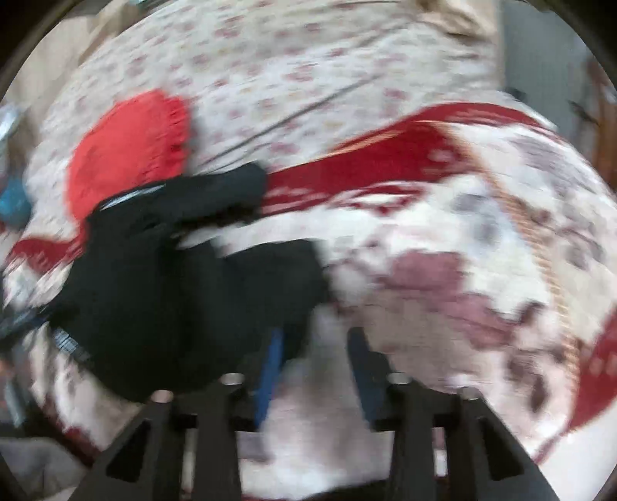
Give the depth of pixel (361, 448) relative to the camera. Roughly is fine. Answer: The depth is 13 cm.
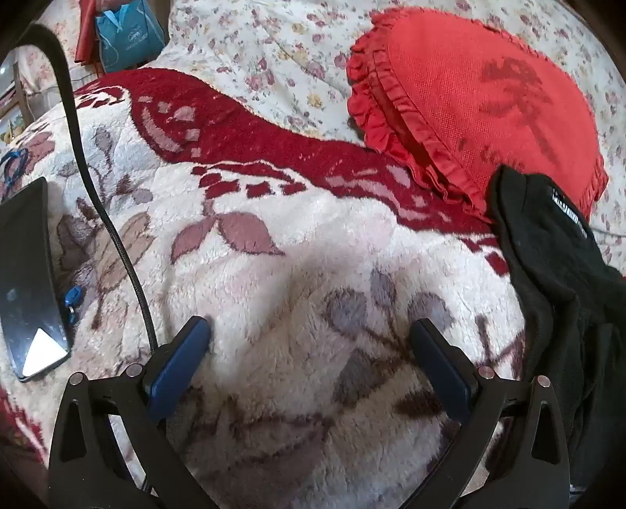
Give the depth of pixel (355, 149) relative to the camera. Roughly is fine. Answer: The depth is 23 cm.
